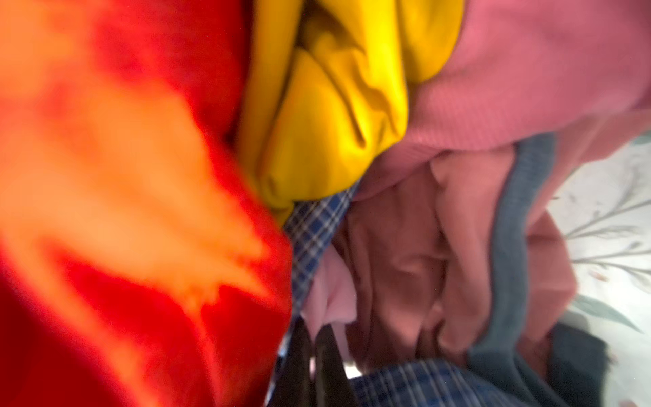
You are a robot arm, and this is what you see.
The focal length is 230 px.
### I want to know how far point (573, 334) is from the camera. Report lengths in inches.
Roughly 4 inches.

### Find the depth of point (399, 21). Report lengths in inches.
Around 2 inches.

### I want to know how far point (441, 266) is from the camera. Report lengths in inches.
Maybe 4 inches.

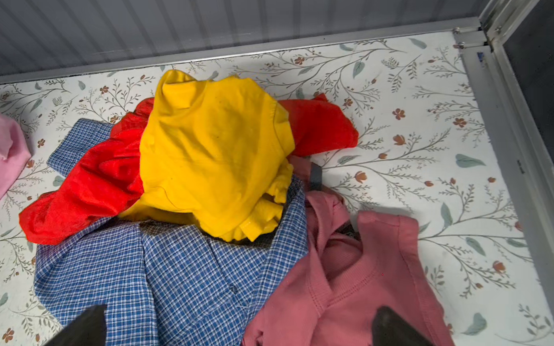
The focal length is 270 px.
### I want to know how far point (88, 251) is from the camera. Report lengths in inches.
Roughly 11 inches.

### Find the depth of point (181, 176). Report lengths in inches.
Around 10 inches.

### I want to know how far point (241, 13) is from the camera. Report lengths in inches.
Maybe 18 inches.

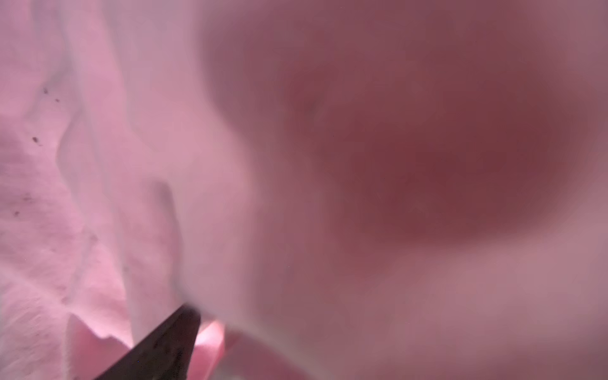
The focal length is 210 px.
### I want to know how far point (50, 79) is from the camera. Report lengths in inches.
Roughly 4 inches.

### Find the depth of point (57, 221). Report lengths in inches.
Around 5 inches.

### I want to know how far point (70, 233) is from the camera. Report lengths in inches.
Maybe 5 inches.

